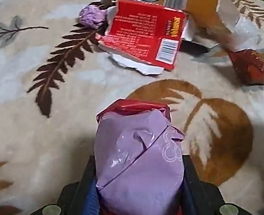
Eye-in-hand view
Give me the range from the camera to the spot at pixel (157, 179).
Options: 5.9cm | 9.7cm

9.7cm

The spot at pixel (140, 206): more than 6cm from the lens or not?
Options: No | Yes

Yes

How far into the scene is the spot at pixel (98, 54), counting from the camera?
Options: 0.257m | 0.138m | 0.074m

0.257m

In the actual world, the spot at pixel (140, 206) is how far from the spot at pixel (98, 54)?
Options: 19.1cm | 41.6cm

19.1cm

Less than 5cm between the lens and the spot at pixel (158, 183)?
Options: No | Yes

No

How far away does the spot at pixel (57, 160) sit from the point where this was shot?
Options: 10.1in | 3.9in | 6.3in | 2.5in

6.3in

